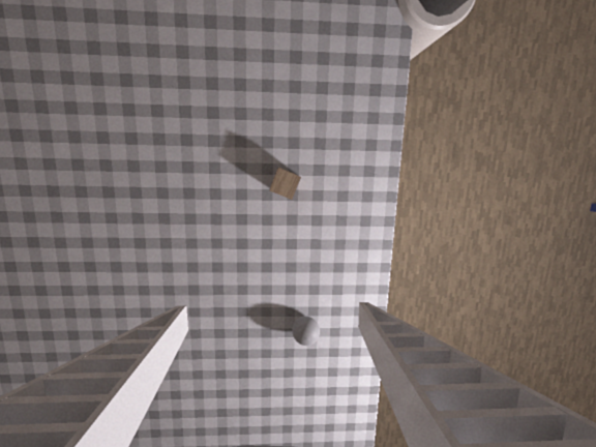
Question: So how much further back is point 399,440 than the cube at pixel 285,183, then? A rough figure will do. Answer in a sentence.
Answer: The depth offset of point 399,440 relative to the cube at pixel 285,183 is 974 millimeters.

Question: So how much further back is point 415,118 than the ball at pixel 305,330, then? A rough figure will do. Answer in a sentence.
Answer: The depth offset of point 415,118 relative to the ball at pixel 305,330 is 633 millimeters.

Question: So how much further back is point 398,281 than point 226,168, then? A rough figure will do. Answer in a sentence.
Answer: The depth offset of point 398,281 relative to point 226,168 is 785 millimeters.

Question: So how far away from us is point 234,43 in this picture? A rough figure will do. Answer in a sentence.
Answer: In this image, the depth of point 234,43 is roughly 349 millimeters.

